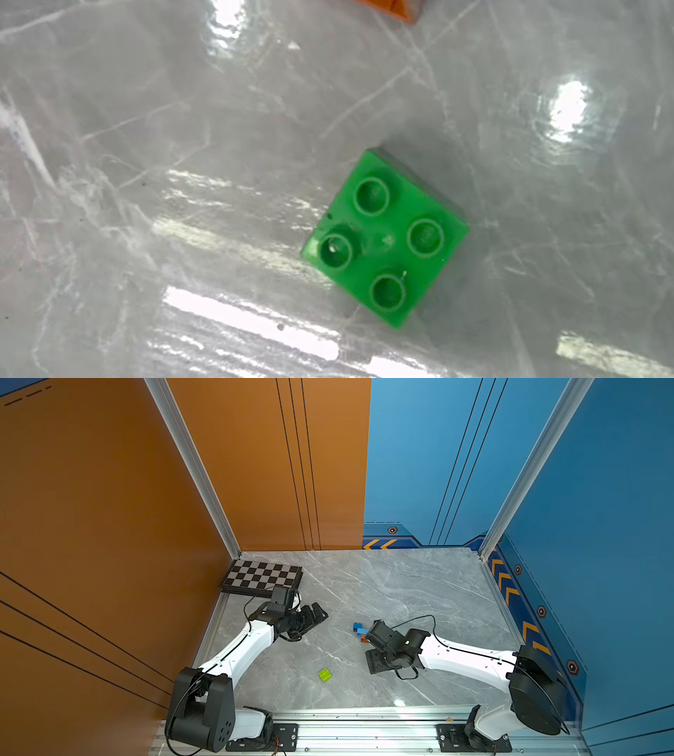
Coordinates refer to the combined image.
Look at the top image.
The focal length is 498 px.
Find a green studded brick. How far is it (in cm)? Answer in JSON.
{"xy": [383, 239], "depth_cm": 12.5}
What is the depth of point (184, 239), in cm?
15.3
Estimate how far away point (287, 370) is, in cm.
15.4
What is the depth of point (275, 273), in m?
0.151
